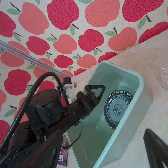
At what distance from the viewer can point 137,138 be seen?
37.3cm

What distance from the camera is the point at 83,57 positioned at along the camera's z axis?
30.24 inches

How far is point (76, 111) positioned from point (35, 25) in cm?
57.9

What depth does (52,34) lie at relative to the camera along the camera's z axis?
649 mm

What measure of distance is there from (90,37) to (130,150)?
23.90 inches

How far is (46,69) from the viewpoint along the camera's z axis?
3.117 feet

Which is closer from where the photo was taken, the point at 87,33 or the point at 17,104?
the point at 87,33

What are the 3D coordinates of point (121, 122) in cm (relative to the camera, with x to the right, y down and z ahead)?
(11.0, 10.3, 26.0)

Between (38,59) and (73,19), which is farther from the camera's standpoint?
(38,59)

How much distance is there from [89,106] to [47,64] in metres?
0.773

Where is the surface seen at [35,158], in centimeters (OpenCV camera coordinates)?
(-3.2, 4.8, 7.6)

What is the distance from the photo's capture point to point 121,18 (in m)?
0.452

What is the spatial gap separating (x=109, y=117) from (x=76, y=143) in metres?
0.185

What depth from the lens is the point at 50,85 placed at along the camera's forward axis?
95.6 centimetres

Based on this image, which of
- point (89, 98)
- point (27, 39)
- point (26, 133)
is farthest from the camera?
point (27, 39)

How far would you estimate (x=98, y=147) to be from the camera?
0.444 meters

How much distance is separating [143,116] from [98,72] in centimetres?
27.1

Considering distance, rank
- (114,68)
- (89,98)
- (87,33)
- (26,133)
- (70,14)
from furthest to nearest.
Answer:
(87,33) > (70,14) > (114,68) > (89,98) > (26,133)

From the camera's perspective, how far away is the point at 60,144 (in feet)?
0.360

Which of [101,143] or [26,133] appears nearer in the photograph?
[26,133]

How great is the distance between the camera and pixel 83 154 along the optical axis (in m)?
0.380

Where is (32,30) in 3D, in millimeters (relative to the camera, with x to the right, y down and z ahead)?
(-311, -313, 654)

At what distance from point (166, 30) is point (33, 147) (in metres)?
0.690
